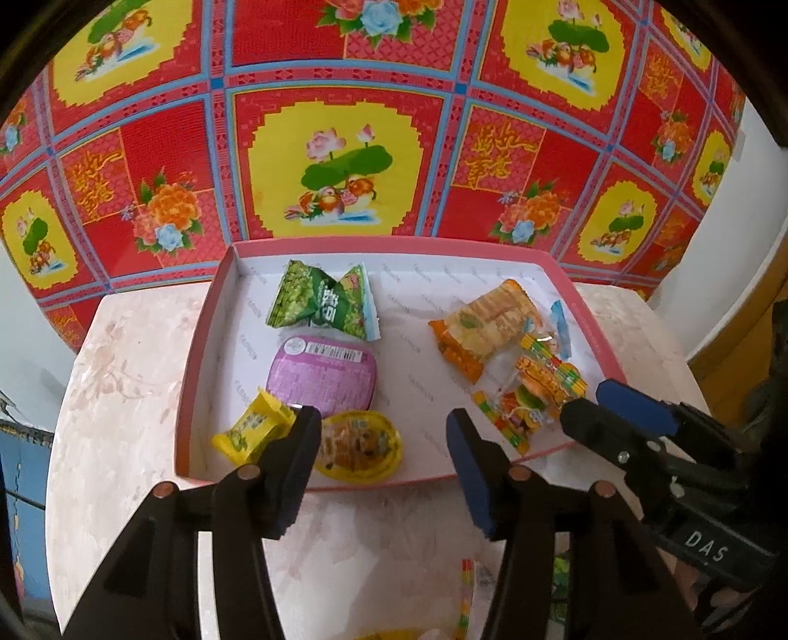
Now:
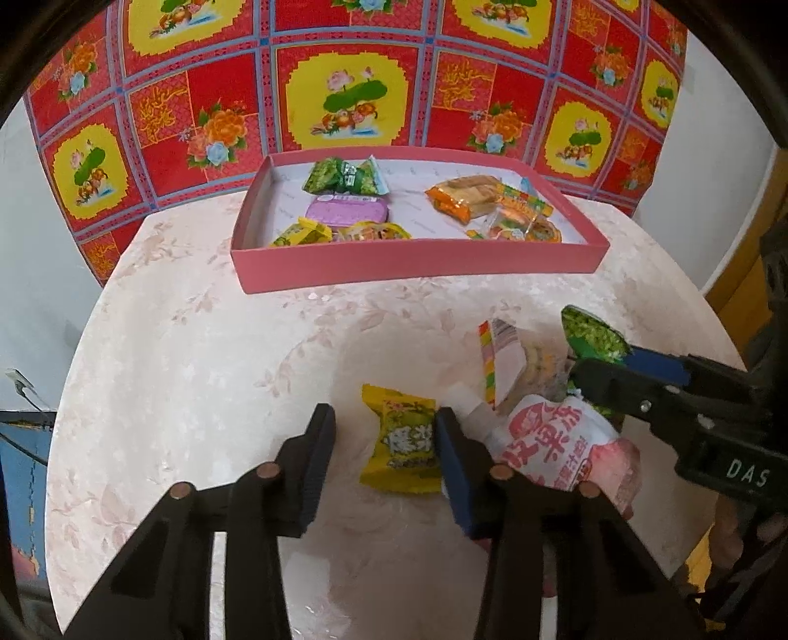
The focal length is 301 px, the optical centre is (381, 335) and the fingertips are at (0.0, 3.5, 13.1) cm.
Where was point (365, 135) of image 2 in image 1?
[358, 222]
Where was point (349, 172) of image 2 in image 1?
[328, 302]
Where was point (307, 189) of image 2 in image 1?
[273, 320]
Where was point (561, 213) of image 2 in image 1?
[588, 341]
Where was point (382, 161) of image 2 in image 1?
[379, 255]
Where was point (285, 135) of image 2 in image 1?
[251, 218]
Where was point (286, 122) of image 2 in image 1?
[251, 202]
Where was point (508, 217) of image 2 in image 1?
[529, 391]
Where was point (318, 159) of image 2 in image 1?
[292, 256]
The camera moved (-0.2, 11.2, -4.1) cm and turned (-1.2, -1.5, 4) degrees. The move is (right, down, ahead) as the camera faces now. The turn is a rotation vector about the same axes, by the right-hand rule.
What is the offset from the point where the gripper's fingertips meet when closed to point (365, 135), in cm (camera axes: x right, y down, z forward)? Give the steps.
In image 1: (358, 222)
Lens distortion: too large to triangulate
Depth by eye ~ 25.3 cm
Right of the camera ~ -1.6 cm
Down from the camera ~ -20.0 cm
Offset = (right, down, depth) - fingertips = (-1.6, -20.0, 25.3) - (0.0, 3.5, 13.1) = (-1.6, -23.5, 12.2) cm
Between the fingers? no
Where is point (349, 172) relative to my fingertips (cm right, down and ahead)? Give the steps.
In image 1: (328, 302)
Lens distortion: too large to triangulate
Depth by eye ~ 21.8 cm
Right of the camera ~ -2.6 cm
Down from the camera ~ -13.3 cm
Offset = (right, down, depth) - fingertips = (-2.6, -13.3, 21.8) - (0.0, 3.5, 13.1) = (-2.6, -16.8, 8.7) cm
Between the fingers? no
